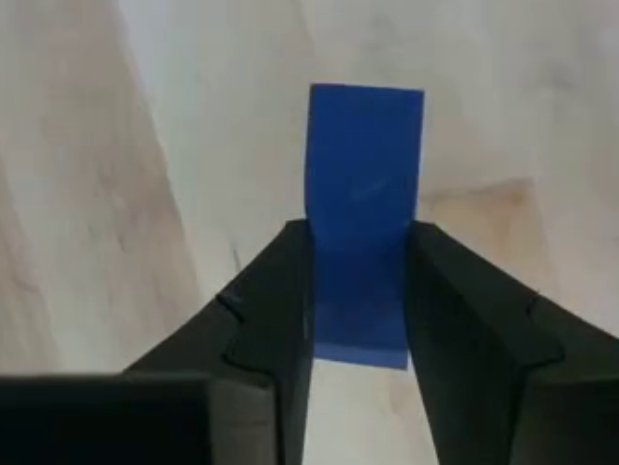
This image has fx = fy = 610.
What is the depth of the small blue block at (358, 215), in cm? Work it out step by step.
Physical size ~ 4.6 cm
Endpoints: (349, 363), (367, 87)
Apparent size = sqrt((367 - 349)**2 + (363 - 87)**2) = 277 px
Depth = focal length * physical size / apparent size = 610 * 4.6 / 277 = 10.1 cm
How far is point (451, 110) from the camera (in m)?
0.148
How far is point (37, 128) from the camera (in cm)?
15.9
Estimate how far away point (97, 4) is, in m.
0.155
